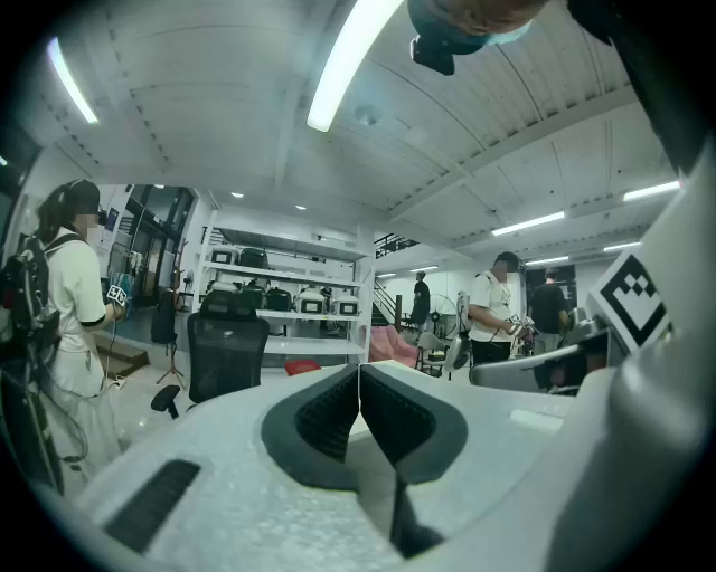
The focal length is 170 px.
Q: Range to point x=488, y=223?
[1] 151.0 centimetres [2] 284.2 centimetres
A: 2
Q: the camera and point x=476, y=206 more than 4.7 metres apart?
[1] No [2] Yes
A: 1
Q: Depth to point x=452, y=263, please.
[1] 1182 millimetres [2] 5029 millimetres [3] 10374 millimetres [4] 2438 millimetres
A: 2
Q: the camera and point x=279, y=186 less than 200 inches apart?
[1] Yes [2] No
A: 1
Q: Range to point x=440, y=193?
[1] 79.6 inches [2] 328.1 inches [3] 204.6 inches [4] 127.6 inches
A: 1
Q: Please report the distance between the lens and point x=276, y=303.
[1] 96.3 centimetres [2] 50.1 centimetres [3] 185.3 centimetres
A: 3
